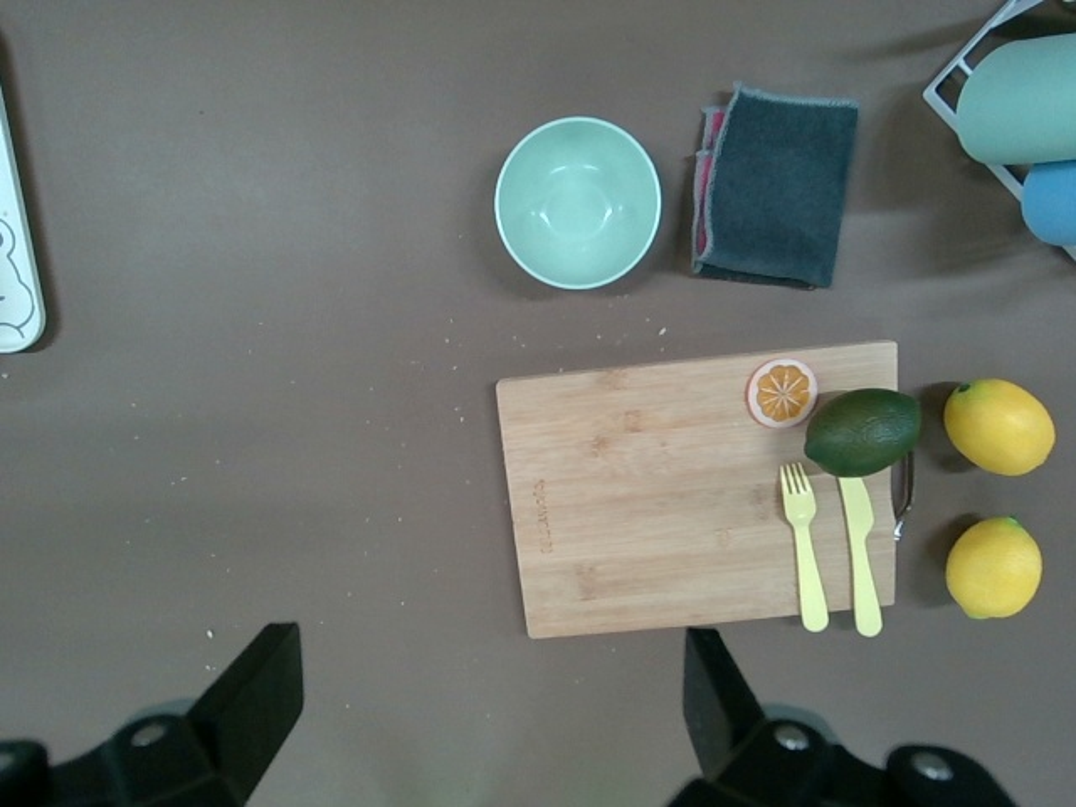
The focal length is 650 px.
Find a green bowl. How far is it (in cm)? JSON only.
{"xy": [577, 200], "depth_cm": 50.6}
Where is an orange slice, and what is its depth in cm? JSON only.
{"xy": [782, 390], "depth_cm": 52.8}
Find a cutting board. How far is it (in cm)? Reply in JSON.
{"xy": [648, 513], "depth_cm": 55.8}
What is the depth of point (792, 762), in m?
0.098
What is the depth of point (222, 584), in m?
0.599
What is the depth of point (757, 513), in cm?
55.6
